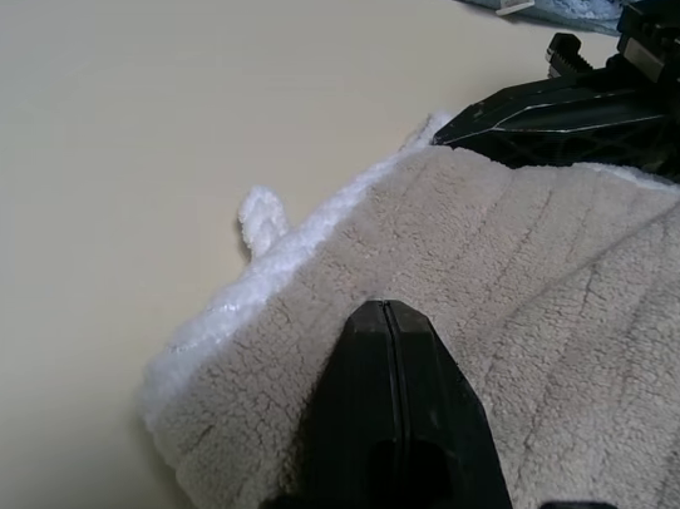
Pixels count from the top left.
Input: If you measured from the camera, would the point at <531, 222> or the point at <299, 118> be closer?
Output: the point at <531, 222>
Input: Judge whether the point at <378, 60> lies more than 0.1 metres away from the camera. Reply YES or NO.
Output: YES
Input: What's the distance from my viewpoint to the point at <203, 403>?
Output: 0.139 metres
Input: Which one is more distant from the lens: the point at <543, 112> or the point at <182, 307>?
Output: the point at <543, 112>
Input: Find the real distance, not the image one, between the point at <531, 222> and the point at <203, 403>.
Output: 0.137 metres
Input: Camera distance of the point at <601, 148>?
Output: 0.186 metres
